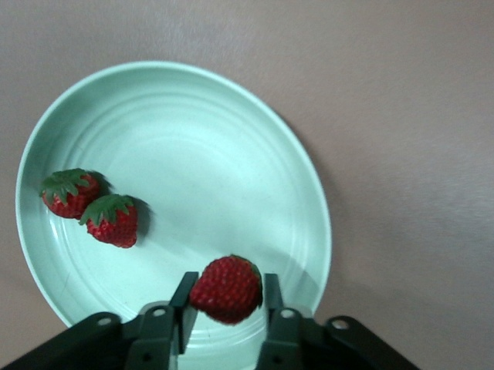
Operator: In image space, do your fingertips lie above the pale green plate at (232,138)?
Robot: no
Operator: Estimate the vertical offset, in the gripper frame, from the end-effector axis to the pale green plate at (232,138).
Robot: up: 3.6 in
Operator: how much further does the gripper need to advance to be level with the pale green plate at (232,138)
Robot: 0.9 in
